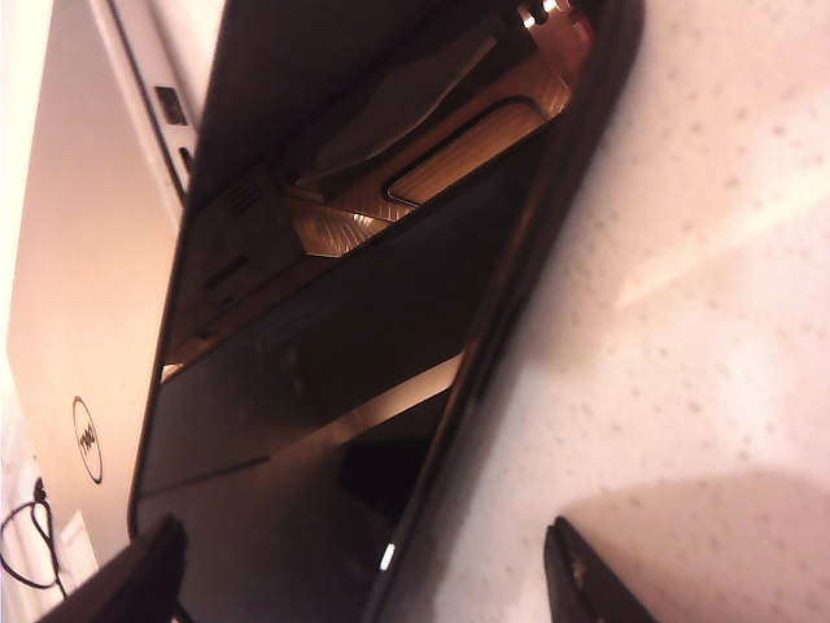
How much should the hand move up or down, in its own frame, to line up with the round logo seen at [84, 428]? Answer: For the arm to point straight at the round logo seen at [84, 428], its up/down shift in the gripper frame is 8.6 cm down.
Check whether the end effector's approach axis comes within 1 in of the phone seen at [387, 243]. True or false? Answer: false
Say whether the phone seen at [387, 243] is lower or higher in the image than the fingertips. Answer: The phone seen at [387, 243] is higher in the image.
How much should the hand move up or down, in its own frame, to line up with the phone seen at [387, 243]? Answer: The TCP, moving up or down in the gripper's own frame to center on the phone seen at [387, 243], needs to go 3.9 cm up.
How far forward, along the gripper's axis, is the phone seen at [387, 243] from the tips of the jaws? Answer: Ignoring sideways offset, the phone seen at [387, 243] is ahead of the fingertips along the tool axis by 3.0 cm.
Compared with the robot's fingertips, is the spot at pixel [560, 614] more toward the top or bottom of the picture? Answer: The spot at pixel [560, 614] is nearer the bottom of the picture than the robot's fingertips.
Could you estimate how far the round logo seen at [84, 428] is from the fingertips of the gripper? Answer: The distance separating the round logo seen at [84, 428] from the fingertips is 19.4 cm.
